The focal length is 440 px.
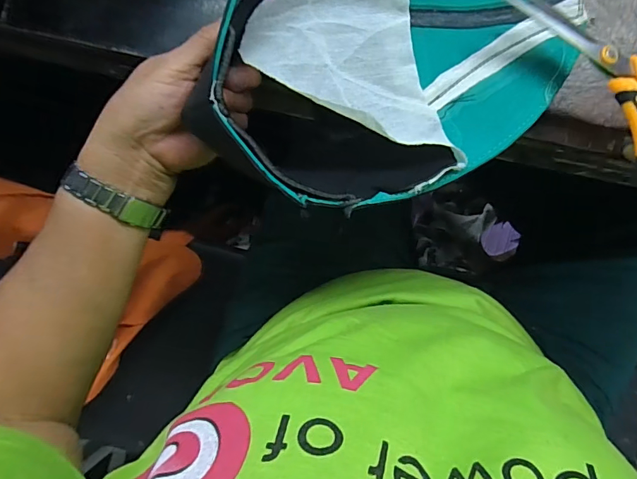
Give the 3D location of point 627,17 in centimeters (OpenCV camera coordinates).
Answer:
(23.7, -17.1, 29.6)

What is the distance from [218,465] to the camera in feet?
0.657

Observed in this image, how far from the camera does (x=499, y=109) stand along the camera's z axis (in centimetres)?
28.7

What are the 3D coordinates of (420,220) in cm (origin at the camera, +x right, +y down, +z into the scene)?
(25.1, -4.8, 102.8)

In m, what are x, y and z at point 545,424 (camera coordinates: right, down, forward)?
(0.117, 0.094, 0.214)

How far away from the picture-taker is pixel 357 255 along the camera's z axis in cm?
45.7

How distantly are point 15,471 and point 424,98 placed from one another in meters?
0.313

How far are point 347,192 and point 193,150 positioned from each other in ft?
0.385

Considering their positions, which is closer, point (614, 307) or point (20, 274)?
point (20, 274)

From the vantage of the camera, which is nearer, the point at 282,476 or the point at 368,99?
the point at 282,476

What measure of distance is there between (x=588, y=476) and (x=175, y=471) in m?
0.182

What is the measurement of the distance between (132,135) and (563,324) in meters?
0.465

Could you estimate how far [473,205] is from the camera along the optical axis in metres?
1.023

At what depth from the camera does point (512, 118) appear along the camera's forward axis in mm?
285

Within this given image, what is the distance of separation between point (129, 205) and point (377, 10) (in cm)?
21.3

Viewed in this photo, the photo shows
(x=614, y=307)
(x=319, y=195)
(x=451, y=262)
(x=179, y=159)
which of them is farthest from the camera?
(x=451, y=262)

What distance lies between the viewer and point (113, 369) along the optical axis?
570mm

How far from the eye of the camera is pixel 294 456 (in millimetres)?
197

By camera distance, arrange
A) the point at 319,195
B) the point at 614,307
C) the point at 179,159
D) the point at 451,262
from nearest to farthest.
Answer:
the point at 319,195 → the point at 179,159 → the point at 614,307 → the point at 451,262

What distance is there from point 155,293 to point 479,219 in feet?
2.478

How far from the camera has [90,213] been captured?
0.304 metres

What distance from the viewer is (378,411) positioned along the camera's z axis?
0.220 meters
